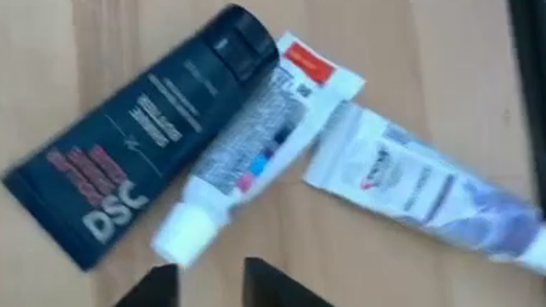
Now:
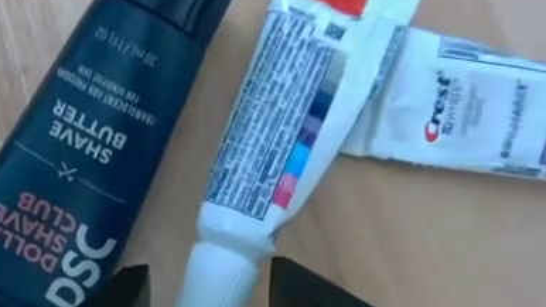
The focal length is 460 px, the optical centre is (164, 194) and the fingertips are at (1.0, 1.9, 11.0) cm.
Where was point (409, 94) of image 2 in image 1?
[359, 155]
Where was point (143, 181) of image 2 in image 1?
[178, 166]
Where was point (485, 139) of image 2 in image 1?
[397, 196]
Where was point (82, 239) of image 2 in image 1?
[125, 191]
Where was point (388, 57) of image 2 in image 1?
[332, 117]
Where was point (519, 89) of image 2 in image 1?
[425, 171]
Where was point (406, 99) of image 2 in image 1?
[357, 158]
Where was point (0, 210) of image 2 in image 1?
[76, 152]
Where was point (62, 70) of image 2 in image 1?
[152, 75]
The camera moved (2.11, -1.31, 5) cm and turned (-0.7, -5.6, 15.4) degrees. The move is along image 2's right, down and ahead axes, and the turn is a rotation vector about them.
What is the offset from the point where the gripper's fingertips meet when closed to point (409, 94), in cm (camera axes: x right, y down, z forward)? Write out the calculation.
Same point in image 1: (359, 155)
Lens distortion: small, but the point shifts too little to triangulate reliably
Depth by eye ≈ 11.4 cm
Right of the camera = (x - centre x) * depth / focal length = (409 - 164) * 11.4 / 460 = 6.1 cm
Down from the camera = (y - centre y) * depth / focal length = (94 - 194) * 11.4 / 460 = -2.5 cm
Offset = (right, down, depth) - fingertips = (6.1, -2.5, 11.4) - (1.0, 1.9, 11.0) = (5.1, -4.4, 0.4) cm
Is that point where the fingertips would close? no
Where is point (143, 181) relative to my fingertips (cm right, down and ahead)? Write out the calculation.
Same point in image 1: (178, 166)
Lens distortion: small
Without the rotation = (178, 166) rotated by (0.7, 5.6, -15.4) degrees = (214, 151)
Disparity in x = 214 - 143 = 71 px
Pixels from centre = 214 - 164 = 50 px
Depth = (focal length * move right - pixels from centre * move ahead) / disparity = (460 * 2.11 - 50 * 5) / 71 = (970.6 - 250) / 71 = 720.6 / 71 = 10.1 cm
Right of the camera = (x - centre x) * depth / focal length = (143 - 164) * 10.1 / 460 = -0.5 cm
Down from the camera = (y - centre y) * depth / focal length = (181 - 194) * 10.1 / 460 = -0.3 cm
Offset = (right, down, depth) - fingertips = (-0.5, -0.3, 10.1) - (1.0, 1.9, 11.0) = (-1.5, -2.2, -0.9) cm
Is that point where the fingertips would close? no
